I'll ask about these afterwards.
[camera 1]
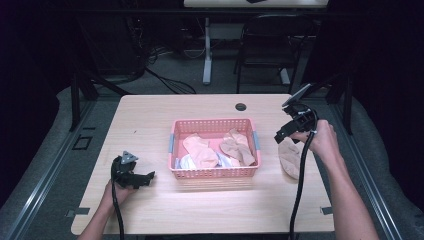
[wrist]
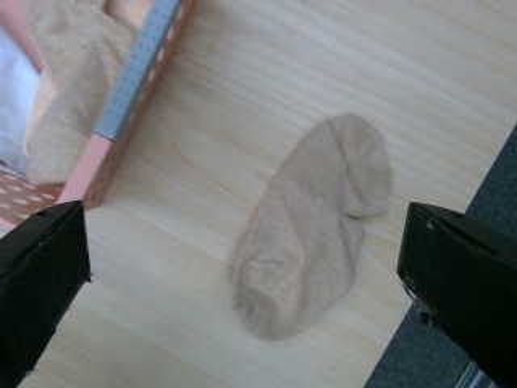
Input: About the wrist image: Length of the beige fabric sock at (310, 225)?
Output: 177 mm
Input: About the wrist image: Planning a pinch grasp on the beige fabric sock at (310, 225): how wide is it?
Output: 80 mm
